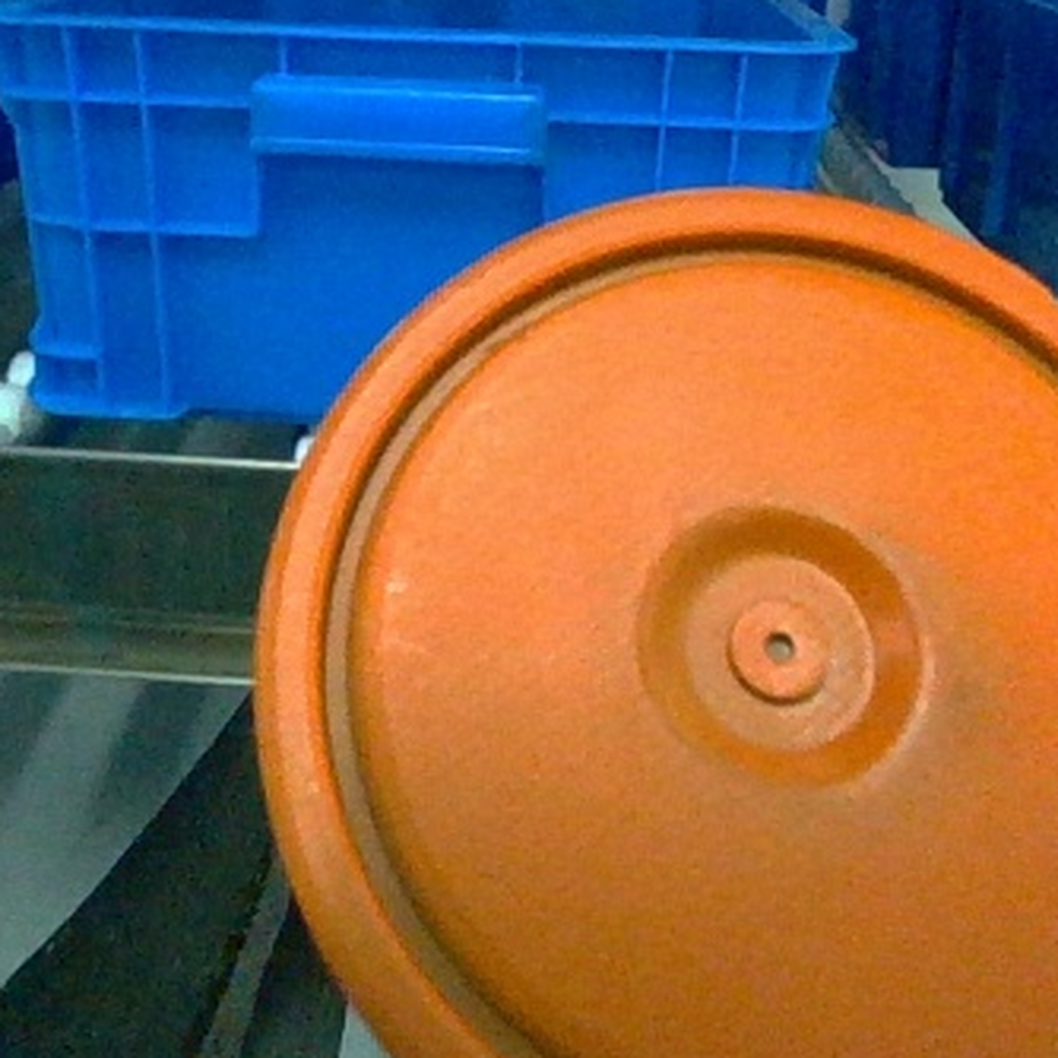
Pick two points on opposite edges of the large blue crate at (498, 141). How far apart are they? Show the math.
Real size ≈ 30.3 cm
Endpoints: (29, 209), (826, 94)
Size in pixels = √((826 - 29)² + (209 - 94)²) = 805 px
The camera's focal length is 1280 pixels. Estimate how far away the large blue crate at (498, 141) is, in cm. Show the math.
Distance = focal length × real size / size in pixels = 1280 × 30.3 / 805 = 48.2 cm
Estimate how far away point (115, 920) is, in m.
0.066
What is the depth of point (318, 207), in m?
0.477
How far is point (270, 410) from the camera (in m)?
0.520
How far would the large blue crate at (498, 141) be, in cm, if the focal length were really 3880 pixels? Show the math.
Distance = focal length × real size / size in pixels = 3880 × 30.3 / 805 = 146.0 cm
